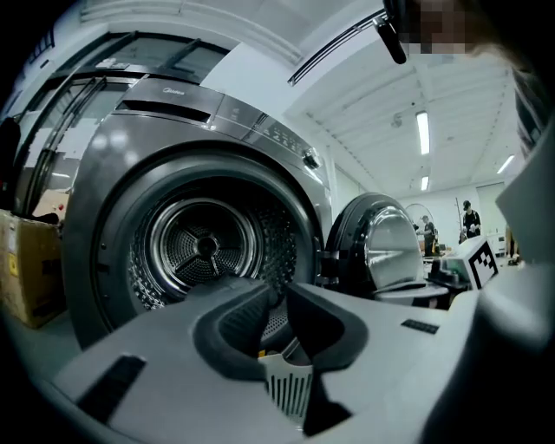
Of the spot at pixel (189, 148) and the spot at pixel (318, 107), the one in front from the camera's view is the spot at pixel (189, 148).
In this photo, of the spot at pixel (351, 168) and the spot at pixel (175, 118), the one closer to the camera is the spot at pixel (175, 118).
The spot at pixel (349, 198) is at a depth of 9.3 ft.
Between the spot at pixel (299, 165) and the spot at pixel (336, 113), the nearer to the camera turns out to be the spot at pixel (299, 165).
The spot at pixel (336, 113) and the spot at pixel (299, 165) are 7.7 ft apart.
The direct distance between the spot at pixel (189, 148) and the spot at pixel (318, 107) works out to 7.8 ft.
